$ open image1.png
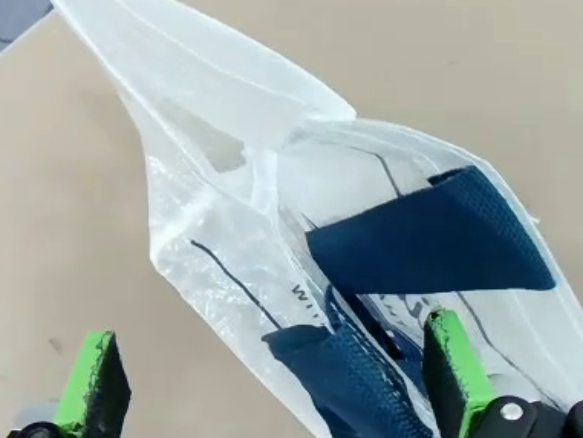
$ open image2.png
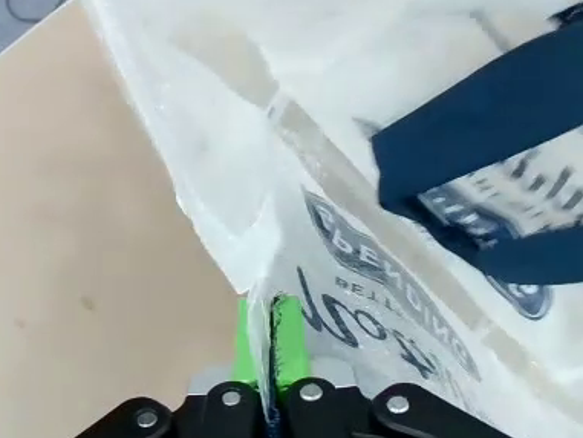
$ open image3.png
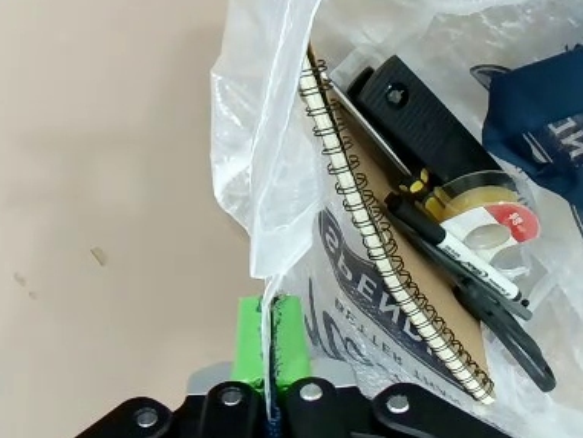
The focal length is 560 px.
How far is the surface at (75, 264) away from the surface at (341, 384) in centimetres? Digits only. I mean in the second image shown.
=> 31.2
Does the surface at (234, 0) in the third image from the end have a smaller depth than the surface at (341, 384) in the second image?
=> nope
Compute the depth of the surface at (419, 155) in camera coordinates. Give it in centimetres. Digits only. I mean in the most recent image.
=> 26.1
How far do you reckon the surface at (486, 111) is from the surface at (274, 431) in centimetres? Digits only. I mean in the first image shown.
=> 27.8
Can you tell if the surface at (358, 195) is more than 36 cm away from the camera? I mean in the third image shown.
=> nope
